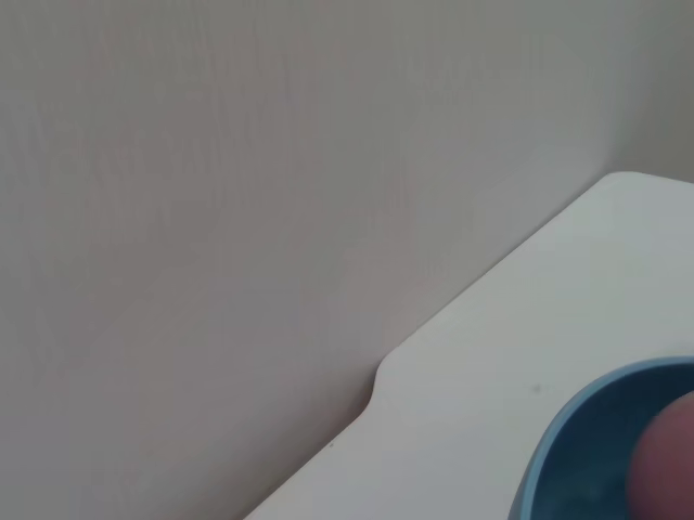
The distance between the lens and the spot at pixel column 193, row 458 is 36 centimetres.
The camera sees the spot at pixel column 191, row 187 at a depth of 30 centimetres.
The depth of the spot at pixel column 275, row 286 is 37 centimetres.
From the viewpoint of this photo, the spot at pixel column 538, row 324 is 49 centimetres away.
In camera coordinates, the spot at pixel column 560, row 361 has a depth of 45 centimetres.
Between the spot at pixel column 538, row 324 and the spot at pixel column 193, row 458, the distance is 27 centimetres.
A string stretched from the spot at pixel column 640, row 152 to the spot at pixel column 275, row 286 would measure 53 centimetres.
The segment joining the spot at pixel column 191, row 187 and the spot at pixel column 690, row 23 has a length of 63 centimetres.
